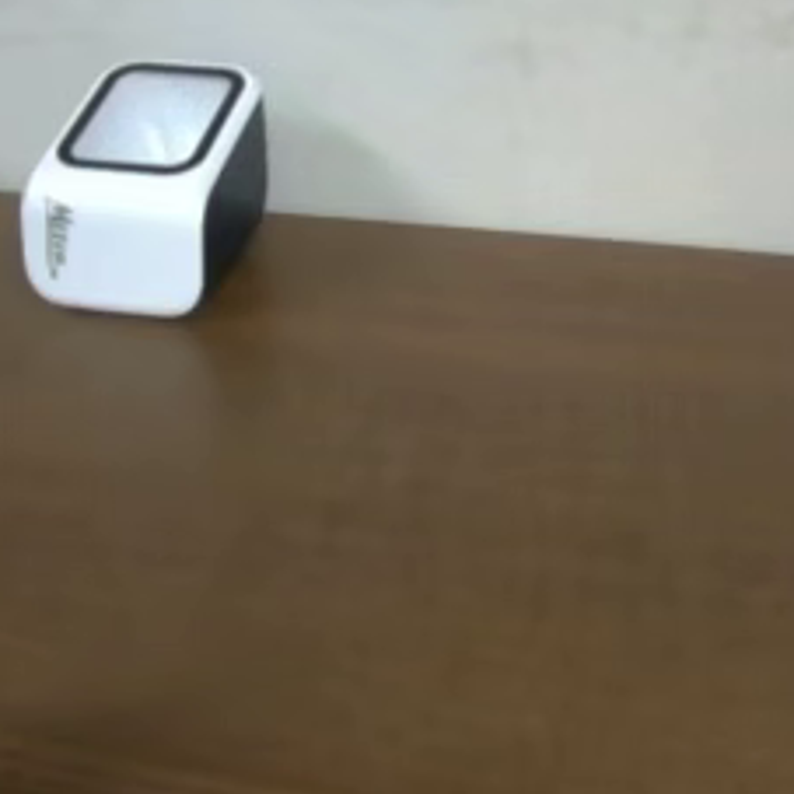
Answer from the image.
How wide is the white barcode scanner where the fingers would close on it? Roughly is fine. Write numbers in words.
Twelve centimetres
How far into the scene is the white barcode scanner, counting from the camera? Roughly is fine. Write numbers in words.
Fifty-one centimetres
